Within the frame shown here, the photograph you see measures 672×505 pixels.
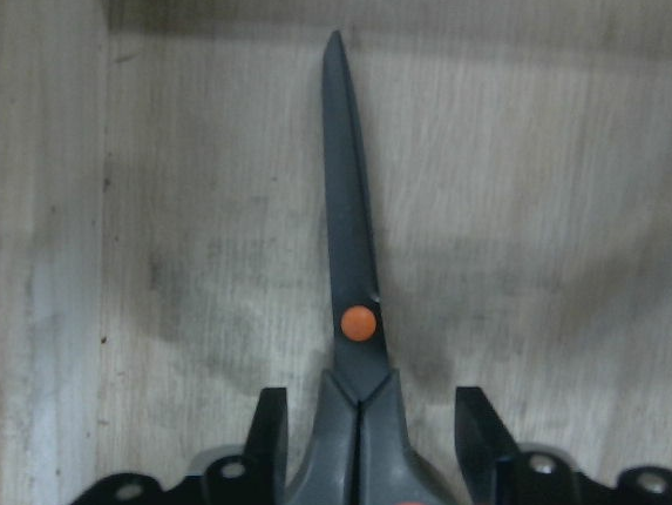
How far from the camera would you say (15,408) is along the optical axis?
0.132m

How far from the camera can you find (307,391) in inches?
6.56

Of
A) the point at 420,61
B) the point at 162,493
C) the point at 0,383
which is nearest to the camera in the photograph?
the point at 162,493

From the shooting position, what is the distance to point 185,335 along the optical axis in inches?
6.50

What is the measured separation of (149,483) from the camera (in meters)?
0.104

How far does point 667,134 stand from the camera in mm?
156

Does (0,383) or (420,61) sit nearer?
(0,383)

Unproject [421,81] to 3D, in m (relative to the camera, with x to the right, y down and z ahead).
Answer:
(0.024, -0.049, 0.155)

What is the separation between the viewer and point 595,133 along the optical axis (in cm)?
15.6

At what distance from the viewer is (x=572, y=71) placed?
0.154m

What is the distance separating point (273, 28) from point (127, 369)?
0.110 meters

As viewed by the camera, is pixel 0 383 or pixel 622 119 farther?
pixel 622 119

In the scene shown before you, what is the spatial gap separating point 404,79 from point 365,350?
0.257 feet

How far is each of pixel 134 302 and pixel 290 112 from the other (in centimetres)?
7.4

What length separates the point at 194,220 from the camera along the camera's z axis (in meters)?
0.161

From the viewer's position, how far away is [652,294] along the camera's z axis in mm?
162

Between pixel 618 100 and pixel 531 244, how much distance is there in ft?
0.154

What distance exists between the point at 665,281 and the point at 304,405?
0.376 feet

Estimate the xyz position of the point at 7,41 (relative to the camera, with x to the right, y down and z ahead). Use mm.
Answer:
(-74, -47, 121)

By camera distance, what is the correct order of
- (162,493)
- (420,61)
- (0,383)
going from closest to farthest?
(162,493), (0,383), (420,61)

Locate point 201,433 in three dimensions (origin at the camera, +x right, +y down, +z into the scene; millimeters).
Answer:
(-42, 57, 169)

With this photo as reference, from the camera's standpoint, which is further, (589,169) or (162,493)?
(589,169)

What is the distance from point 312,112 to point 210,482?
10.1 cm
